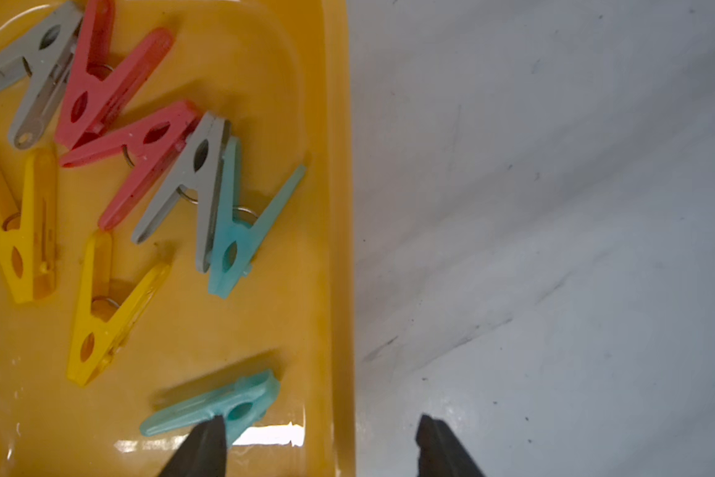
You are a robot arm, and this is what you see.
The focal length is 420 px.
The side offset from the fingertips to the yellow clothespin @ x=21, y=226 works out to 0.117 metres to the left.
The side offset from the fingertips to the teal clothespin @ x=244, y=401 works out to 0.032 metres to the left.
In the wrist camera frame, the gripper points at the yellow clothespin @ x=21, y=226 by going up.
